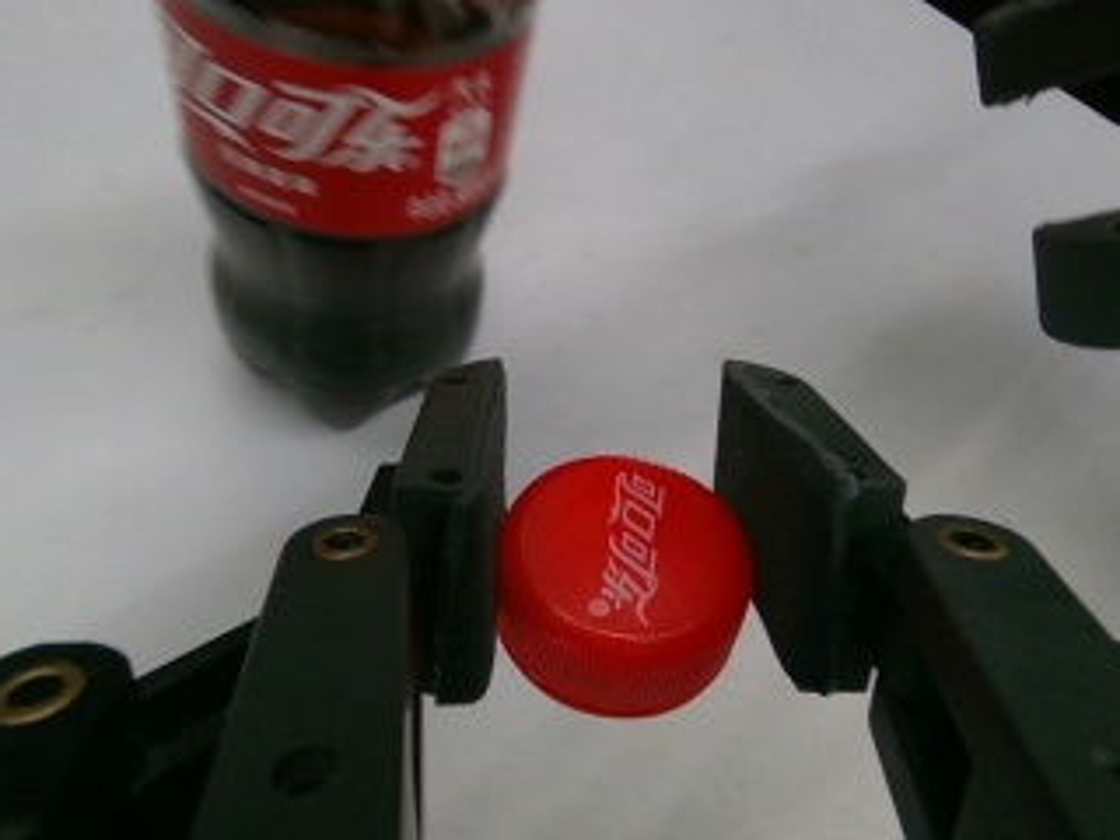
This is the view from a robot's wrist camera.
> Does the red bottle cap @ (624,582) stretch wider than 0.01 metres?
yes
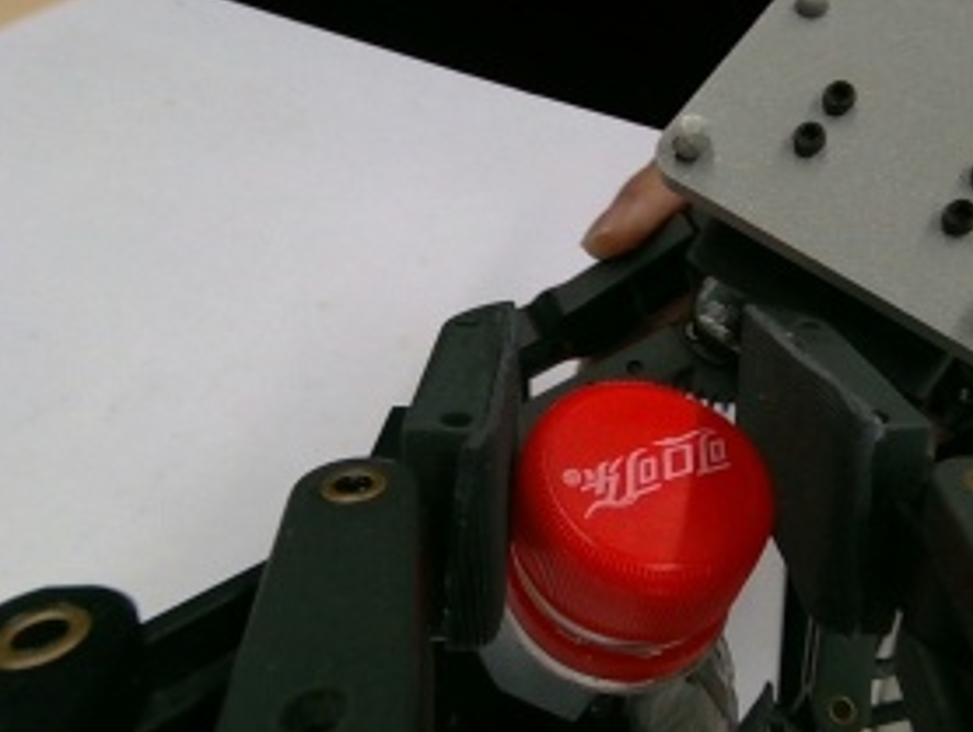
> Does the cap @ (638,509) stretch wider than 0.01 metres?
yes
